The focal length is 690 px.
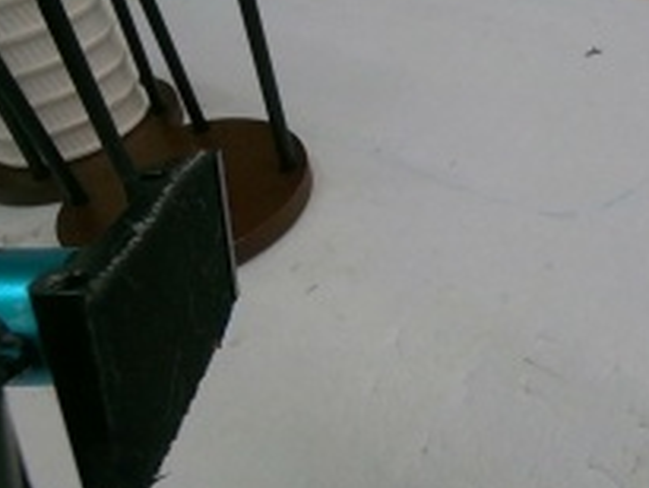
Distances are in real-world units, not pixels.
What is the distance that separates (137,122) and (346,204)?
0.128 m

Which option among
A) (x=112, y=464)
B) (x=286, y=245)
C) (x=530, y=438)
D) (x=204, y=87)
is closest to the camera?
(x=112, y=464)

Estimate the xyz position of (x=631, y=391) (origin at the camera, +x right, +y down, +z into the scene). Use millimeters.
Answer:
(89, 43, 189)

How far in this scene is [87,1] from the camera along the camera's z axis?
320mm

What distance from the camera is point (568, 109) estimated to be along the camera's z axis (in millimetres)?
306

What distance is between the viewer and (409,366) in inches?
8.52

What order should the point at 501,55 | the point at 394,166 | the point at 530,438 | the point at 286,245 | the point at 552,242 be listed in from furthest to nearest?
the point at 501,55
the point at 394,166
the point at 286,245
the point at 552,242
the point at 530,438

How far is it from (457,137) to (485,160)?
23 mm

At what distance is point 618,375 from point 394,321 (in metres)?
0.074

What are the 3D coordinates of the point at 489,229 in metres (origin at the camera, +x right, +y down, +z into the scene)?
(0.063, -0.005, 0.255)

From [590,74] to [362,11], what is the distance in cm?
17.0

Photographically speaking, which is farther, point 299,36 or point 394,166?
point 299,36

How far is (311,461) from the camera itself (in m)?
0.199

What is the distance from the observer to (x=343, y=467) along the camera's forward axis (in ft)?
0.642

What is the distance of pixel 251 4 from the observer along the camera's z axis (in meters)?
0.250

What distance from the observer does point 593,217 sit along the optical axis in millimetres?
248

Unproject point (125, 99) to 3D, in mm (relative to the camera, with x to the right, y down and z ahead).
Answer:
(-94, -70, 346)

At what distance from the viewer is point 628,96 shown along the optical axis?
304 mm

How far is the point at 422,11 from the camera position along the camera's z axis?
1.388ft

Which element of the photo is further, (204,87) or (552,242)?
(204,87)

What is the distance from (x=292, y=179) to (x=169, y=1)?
0.970 ft

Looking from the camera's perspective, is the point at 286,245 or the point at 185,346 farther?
the point at 286,245

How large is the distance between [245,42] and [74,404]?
1.282 feet
